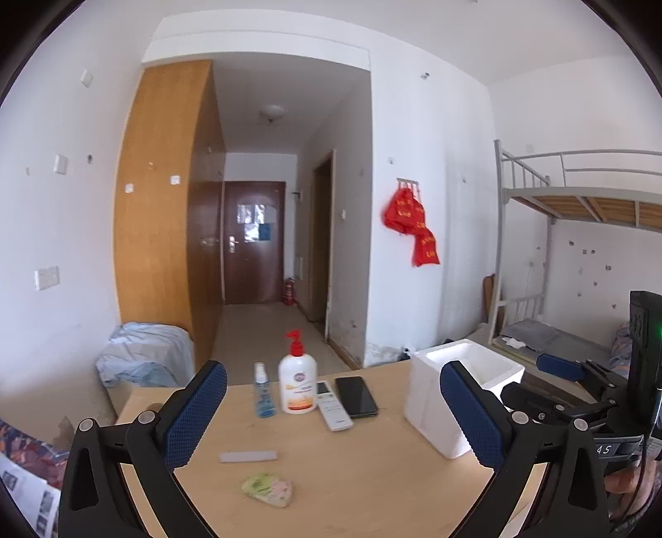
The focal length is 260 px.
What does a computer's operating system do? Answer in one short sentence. It manages the computer's hardware and lets other programs run.
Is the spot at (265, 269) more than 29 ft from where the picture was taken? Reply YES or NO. NO.
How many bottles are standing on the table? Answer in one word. Two
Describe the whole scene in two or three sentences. A gripper with dark blue pads reaches over a table holding bottles, a phone, a remote control, a small packet and a white container. Behind it is a white-walled room with a tall wooden cabinet, red bags hanging on the wall and a metal bunk bed on the right. A short hallway leads to a dark reddish-brown door.
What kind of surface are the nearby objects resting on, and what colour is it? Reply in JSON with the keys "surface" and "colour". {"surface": "table", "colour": "light tan"}
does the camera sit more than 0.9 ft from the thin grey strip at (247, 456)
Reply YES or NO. YES.
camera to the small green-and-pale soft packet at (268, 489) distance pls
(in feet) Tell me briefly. Estimated at 1.0 ft.
